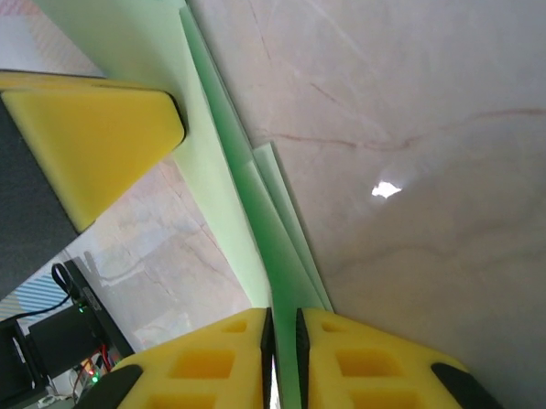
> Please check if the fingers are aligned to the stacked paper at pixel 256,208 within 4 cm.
Yes
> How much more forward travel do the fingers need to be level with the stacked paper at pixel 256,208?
Approx. 1.2 cm
